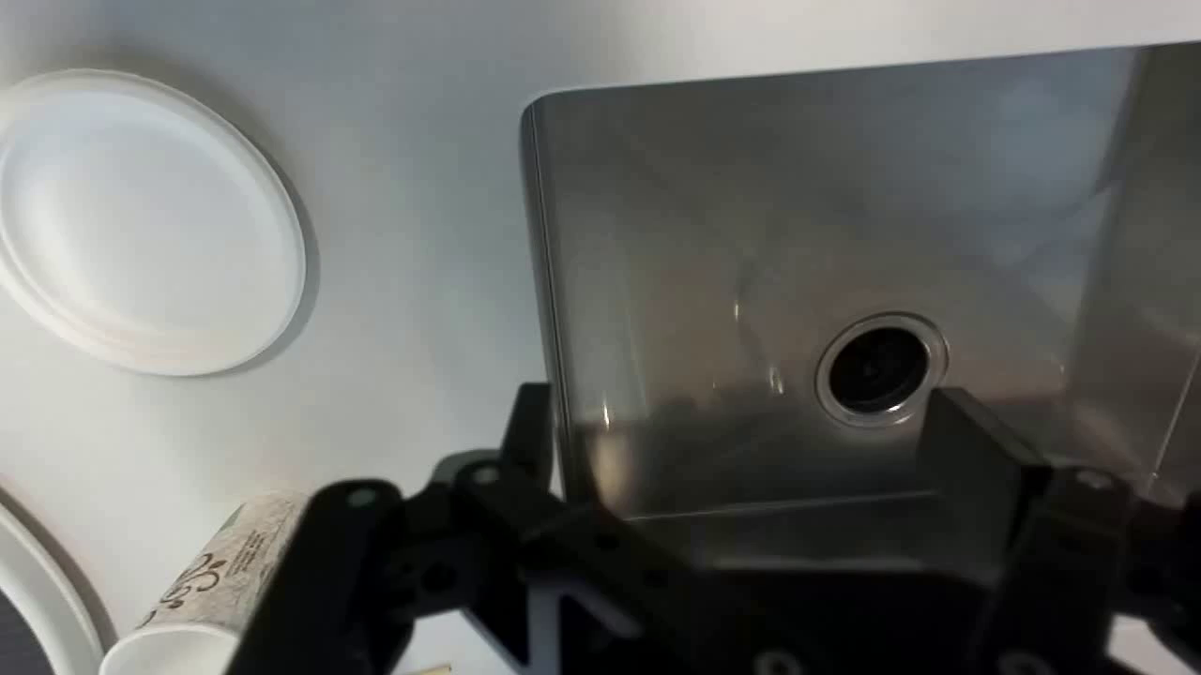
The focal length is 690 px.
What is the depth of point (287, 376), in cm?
38.7
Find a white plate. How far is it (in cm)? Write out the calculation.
Pixel: (152, 242)
Opposite edges: (152, 82), (152, 372)
Size in pixels = 372 - 82 = 290 px
Real size ≈ 15.0 cm
Depth = focal length · real size / size in pixels = 690 · 15.0 / 290 = 35.7 cm
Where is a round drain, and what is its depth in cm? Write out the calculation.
Pixel: (882, 367)
Opposite edges: (837, 419), (922, 318)
Size in pixels = √((922 - 837)² + (419 - 318)²) = 132 px
Real size ≈ 11.5 cm
Depth = focal length · real size / size in pixels = 690 · 11.5 / 132 = 60.1 cm
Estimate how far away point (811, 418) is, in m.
0.627
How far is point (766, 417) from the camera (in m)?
0.625
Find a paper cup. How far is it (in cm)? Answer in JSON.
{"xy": [181, 643], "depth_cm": 32.8}
